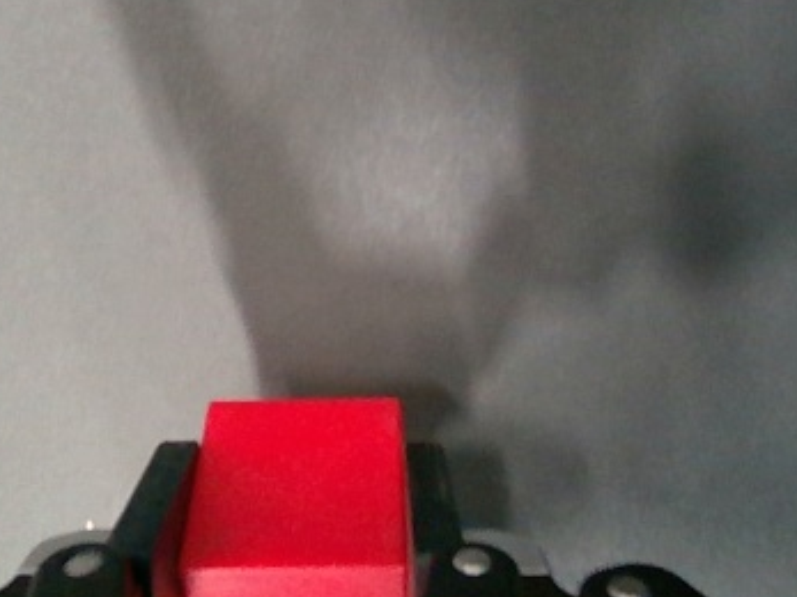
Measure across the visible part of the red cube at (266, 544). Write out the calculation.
True size ≈ 3.4 cm
Edges: (182, 544), (414, 544)
Size in the image = 414 - 182 = 232 px
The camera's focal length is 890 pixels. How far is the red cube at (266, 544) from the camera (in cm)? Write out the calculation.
Distance from the camera = focal length * true size / size in the image = 890 * 3.4 / 232 = 13.0 cm
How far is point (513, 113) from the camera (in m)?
0.14
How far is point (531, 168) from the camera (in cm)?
14.4
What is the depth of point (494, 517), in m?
0.19
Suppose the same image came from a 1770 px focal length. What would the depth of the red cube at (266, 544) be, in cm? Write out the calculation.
Distance from the camera = focal length * true size / size in the image = 1770 * 3.4 / 232 = 25.9 cm
